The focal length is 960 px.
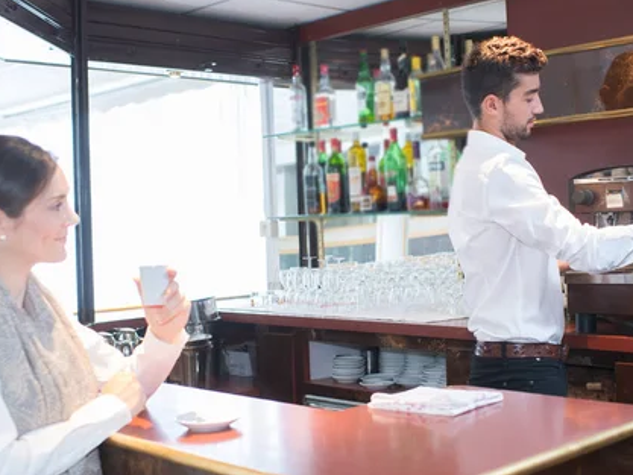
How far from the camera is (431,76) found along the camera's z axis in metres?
4.61

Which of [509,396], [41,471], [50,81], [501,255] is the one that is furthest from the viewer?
[50,81]

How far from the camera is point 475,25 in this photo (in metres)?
4.75

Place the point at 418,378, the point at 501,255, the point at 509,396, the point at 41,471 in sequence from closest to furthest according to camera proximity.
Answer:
the point at 41,471 → the point at 509,396 → the point at 501,255 → the point at 418,378

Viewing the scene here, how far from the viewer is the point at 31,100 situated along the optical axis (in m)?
5.36

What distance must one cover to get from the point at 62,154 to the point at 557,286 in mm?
2584

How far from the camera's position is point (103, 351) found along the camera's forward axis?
7.40 ft

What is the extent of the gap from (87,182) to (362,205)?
1380 millimetres

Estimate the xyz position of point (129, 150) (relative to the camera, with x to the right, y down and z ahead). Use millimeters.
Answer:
(-1215, -562, 6325)

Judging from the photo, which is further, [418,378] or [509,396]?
[418,378]

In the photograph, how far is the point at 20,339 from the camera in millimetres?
1911

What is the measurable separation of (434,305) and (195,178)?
3058 millimetres

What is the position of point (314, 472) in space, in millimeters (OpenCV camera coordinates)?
(-2, 379, 1548)

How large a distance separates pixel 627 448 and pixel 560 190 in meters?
2.78

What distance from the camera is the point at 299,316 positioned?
13.8 feet

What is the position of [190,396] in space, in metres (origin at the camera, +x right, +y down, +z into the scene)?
(-0.31, 0.39, 2.39)

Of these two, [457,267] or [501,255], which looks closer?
[501,255]

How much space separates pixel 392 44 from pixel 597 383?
2550 millimetres

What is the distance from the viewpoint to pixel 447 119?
457 cm

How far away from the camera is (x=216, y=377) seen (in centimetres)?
467

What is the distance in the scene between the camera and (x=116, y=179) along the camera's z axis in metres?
6.13

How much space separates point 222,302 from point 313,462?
347cm

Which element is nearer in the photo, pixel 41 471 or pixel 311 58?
pixel 41 471
